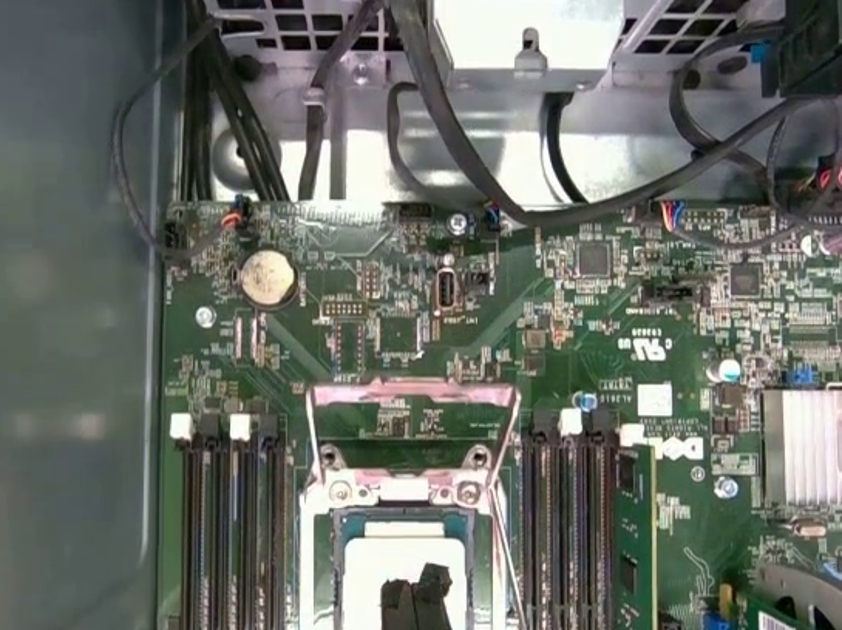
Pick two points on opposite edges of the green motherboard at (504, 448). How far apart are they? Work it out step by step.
Real size ≈ 22.7 cm
Edge pixels: (162, 447), (761, 450)
Apparent size = √((761 - 162)² + (450 - 447)²) = 599 px
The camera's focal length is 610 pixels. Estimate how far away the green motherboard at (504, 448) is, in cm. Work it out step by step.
Distance = focal length · real size / apparent size = 610 · 22.7 / 599 = 23.1 cm
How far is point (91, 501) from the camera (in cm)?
18.2
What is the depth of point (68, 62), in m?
0.167
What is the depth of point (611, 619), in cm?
22.3
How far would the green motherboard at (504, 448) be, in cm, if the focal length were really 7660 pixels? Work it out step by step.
Distance = focal length · real size / apparent size = 7660 · 22.7 / 599 = 290.3 cm
